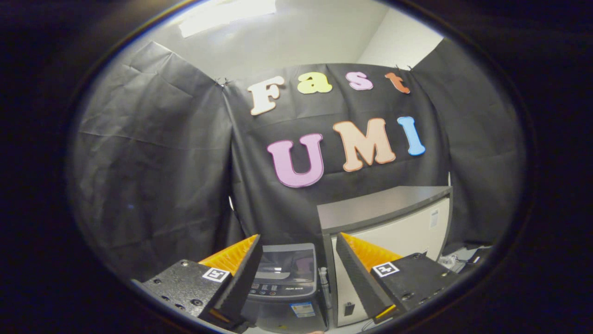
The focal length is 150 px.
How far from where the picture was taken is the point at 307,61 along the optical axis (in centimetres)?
82.6

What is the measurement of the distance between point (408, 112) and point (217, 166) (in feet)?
4.052

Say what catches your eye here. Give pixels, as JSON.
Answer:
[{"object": "small grey top-loading washing machine", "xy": [287, 283]}]

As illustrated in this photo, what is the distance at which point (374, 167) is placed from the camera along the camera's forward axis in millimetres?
682

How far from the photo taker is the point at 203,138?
678 mm

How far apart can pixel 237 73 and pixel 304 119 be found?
0.720m

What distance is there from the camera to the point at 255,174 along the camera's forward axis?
687 mm

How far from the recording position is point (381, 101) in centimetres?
76.1

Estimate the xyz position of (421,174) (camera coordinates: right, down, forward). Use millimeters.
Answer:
(723, 7, 697)

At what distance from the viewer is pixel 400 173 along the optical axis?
687 millimetres

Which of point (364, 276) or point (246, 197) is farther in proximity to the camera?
point (246, 197)

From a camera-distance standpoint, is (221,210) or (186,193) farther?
(221,210)

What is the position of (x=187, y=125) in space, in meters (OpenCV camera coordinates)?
(-0.579, -0.280, 0.582)

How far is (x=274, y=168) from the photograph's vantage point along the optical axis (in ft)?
2.242

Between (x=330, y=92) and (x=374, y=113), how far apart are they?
0.960 feet

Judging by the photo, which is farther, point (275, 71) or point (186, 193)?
point (275, 71)

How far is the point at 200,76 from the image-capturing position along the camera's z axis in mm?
660

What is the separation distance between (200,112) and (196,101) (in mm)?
93
